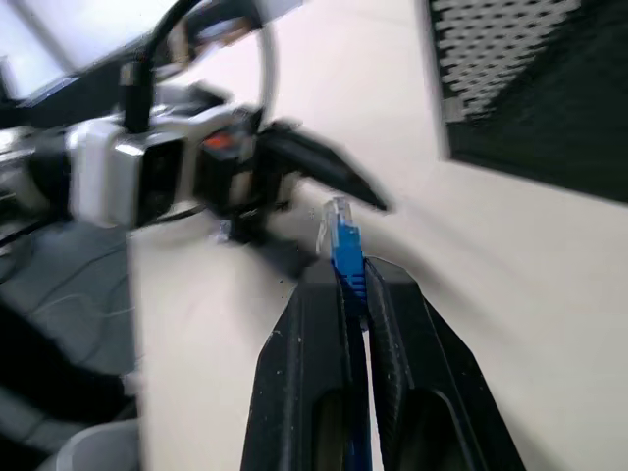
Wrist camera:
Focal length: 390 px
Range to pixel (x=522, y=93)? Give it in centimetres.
The z-distance from the camera to pixel (x=522, y=93) is 20.6 centimetres.
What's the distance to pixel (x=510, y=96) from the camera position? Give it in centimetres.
Relative to the camera, pixel (x=510, y=96) sits at a depth of 21.3 centimetres.
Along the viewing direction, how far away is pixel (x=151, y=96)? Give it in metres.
From the viewpoint of this photo, pixel (x=151, y=96) is 0.175 metres away.
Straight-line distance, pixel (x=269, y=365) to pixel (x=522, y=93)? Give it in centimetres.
Pixel (x=522, y=93) lies at a distance from pixel (x=269, y=365) of about 21.1 centimetres.
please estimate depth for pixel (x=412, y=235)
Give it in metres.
The estimated depth of pixel (x=412, y=235) from the camera is 0.243 metres.
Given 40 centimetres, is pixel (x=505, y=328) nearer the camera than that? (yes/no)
Yes
